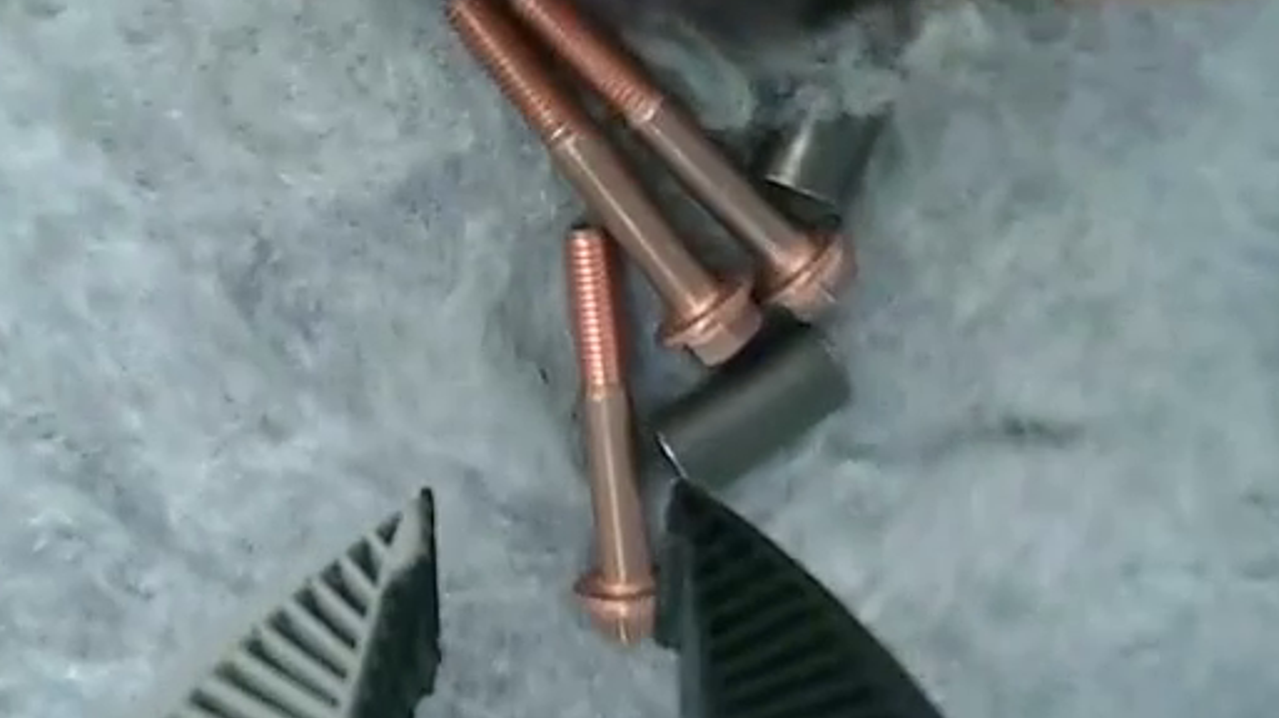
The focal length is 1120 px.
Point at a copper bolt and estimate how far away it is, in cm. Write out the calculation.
Pixel: (806, 268)
Edges: (534, 31), (834, 298)
Span in pixels = sqrt((834 - 534)^2 + (298 - 31)^2) = 402 px
Physical span ≈ 6.7 cm
Distance = focal length * physical span / span in pixels = 1120 * 6.7 / 402 = 18.7 cm
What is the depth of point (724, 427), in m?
0.194
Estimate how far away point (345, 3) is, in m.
0.182
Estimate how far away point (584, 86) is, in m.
0.189
